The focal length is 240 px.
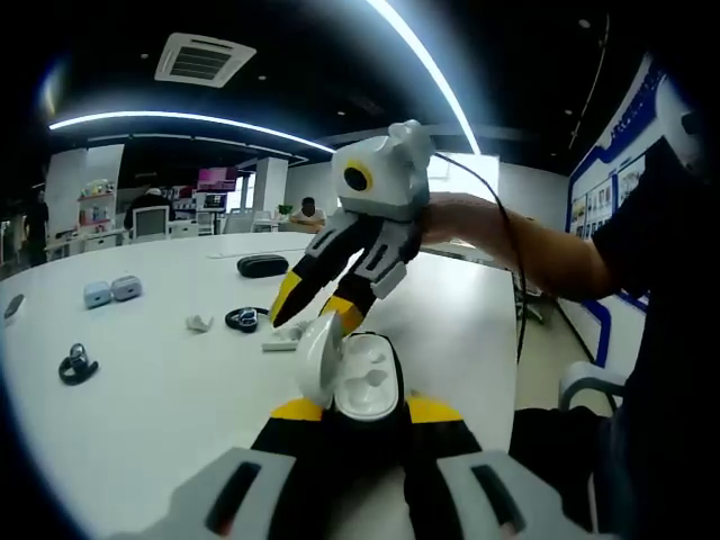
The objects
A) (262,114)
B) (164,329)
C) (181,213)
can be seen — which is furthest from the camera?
(181,213)

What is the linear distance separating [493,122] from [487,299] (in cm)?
380.2

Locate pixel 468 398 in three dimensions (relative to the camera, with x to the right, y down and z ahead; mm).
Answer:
(68, 76, 133)

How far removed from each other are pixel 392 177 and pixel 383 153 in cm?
2.0

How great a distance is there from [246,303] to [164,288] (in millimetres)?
148

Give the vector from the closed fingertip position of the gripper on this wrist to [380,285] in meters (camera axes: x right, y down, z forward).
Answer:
(0.014, -0.049, 0.053)

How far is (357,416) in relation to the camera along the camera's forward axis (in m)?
0.077

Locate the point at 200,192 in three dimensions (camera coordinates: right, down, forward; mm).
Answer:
(-2262, -1245, 2513)

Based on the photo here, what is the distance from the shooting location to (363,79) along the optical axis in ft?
7.108

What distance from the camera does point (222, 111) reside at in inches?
99.92

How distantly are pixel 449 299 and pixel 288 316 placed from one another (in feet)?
0.795

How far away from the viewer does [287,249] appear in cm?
64.4

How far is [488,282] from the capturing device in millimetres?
496

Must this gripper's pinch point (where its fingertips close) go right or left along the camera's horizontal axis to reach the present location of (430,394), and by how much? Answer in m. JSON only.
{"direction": "right", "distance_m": 0.044}

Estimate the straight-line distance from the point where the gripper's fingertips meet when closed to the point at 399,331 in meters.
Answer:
0.110

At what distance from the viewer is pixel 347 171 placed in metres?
0.172

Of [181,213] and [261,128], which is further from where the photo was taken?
[181,213]

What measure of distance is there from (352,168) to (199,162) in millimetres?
6822

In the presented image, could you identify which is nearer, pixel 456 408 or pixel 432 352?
pixel 456 408

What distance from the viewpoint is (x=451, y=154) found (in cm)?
396.1

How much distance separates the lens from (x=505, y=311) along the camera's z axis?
0.318m

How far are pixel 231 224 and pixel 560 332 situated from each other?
3.928 metres

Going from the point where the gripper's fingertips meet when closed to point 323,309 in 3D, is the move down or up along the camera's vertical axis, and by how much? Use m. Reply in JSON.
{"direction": "up", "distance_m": 0.031}

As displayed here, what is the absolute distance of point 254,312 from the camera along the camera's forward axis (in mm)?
207

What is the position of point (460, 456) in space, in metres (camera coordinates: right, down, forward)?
(0.031, 0.055, 0.057)

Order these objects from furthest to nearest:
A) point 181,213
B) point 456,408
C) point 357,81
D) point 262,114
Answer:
point 181,213
point 262,114
point 357,81
point 456,408

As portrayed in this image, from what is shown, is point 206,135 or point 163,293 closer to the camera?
point 163,293
